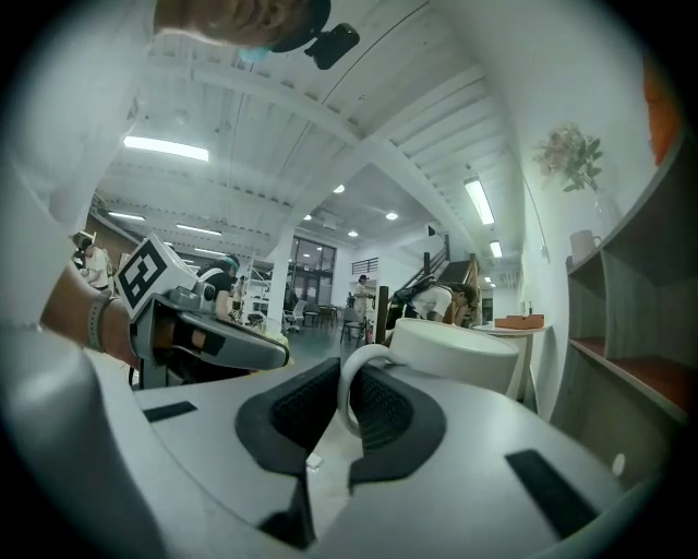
Prompt: What's the depth to the spot at pixel x=352, y=142?
A. 143 cm B. 255 cm C. 455 cm
Response: A. 143 cm

Prompt: Would the spot at pixel x=261, y=164 be farther from the viewpoint than the spot at pixel x=466, y=207?
A. Yes B. No
Response: B. No

Prompt: In terms of depth, which comes first from the camera: the spot at pixel x=293, y=146 or the spot at pixel x=466, y=137?
A. the spot at pixel x=293, y=146 B. the spot at pixel x=466, y=137
Response: B. the spot at pixel x=466, y=137

